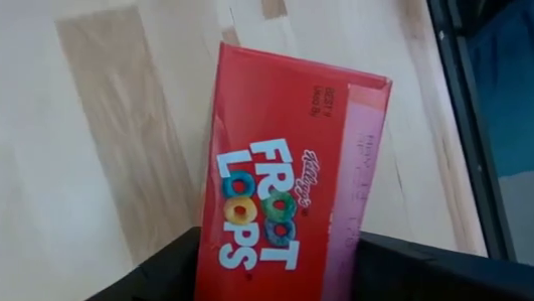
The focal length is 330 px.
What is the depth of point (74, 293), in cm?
18.8
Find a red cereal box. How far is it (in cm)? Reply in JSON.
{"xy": [298, 119], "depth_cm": 7.8}
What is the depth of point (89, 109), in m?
0.187
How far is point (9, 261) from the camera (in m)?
0.181
